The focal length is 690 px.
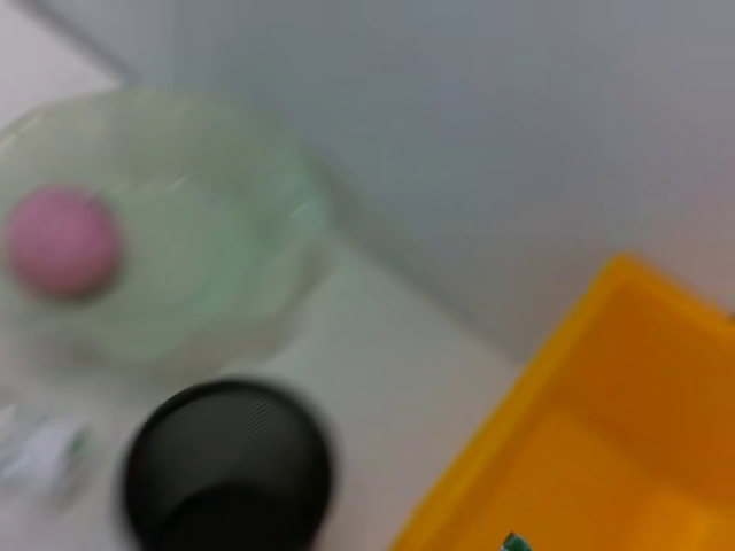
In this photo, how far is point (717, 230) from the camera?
324mm

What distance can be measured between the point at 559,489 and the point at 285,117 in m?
0.295

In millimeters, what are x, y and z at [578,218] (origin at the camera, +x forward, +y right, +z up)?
(369, 107, 31)

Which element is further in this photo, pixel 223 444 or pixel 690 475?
pixel 690 475

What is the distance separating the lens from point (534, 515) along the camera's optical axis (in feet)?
1.267

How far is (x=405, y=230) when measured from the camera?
0.460 m

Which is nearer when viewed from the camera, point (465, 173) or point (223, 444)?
point (223, 444)

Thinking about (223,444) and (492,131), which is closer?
(223,444)

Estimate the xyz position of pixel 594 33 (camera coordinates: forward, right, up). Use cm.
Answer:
(31.0, 9.7, 10.8)

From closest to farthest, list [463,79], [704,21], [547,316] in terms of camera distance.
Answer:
1. [704,21]
2. [463,79]
3. [547,316]

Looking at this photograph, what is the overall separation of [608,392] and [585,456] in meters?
0.041

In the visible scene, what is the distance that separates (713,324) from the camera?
350mm

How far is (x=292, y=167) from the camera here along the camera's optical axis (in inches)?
18.16

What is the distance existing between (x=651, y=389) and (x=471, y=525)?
0.410 feet

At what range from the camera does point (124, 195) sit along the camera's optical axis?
1.585 feet

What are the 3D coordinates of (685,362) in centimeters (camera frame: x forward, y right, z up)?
(36.7, 16.2, -4.5)

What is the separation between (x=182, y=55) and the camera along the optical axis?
20.60 inches

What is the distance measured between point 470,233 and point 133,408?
0.220m

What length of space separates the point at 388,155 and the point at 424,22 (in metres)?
0.091

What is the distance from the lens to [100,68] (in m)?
0.576

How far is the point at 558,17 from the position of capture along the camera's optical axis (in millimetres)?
316

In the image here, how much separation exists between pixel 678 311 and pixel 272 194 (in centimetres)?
26.4

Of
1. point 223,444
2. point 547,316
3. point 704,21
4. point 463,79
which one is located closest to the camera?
point 704,21
